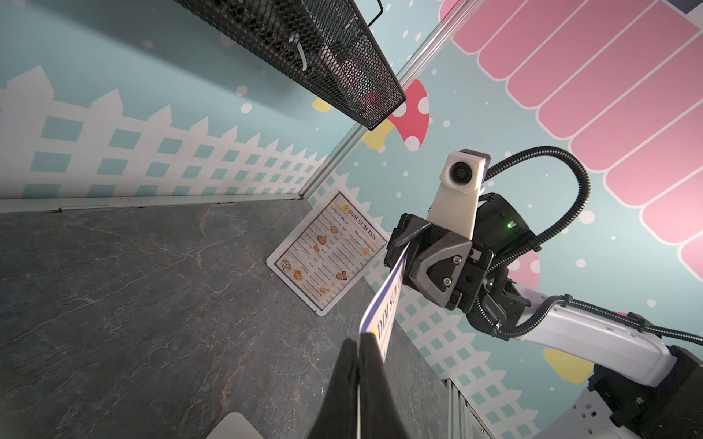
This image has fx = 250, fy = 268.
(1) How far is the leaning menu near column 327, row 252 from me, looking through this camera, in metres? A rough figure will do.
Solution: 0.52 metres
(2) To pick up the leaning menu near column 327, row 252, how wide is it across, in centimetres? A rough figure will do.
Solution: 21 centimetres
